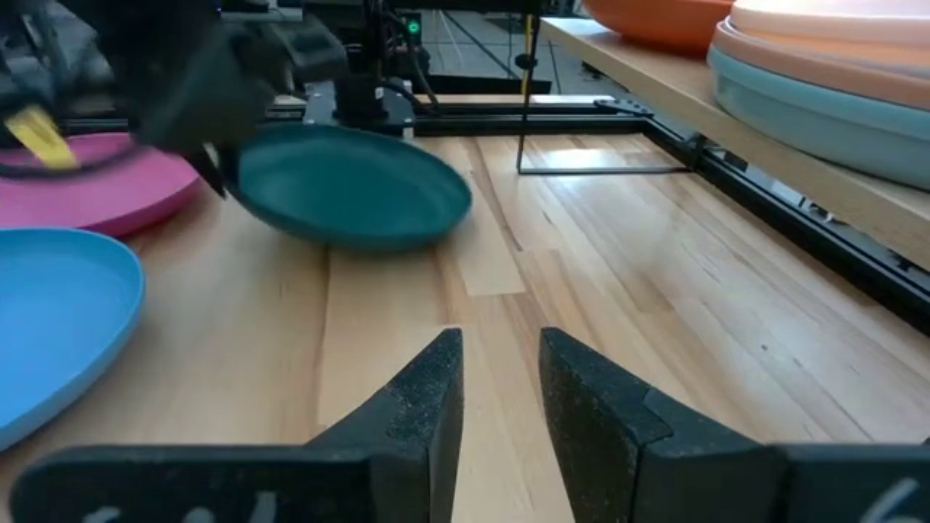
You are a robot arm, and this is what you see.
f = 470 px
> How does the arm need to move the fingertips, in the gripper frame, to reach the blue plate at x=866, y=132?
right 10.6 cm; up 4.4 cm; forward 4.4 cm
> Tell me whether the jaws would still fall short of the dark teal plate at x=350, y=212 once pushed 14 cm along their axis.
yes
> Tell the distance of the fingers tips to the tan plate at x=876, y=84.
12.4 cm
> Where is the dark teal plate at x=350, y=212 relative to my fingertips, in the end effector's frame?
left 10.0 cm; down 3.8 cm; forward 26.7 cm
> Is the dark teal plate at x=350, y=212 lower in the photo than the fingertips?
no
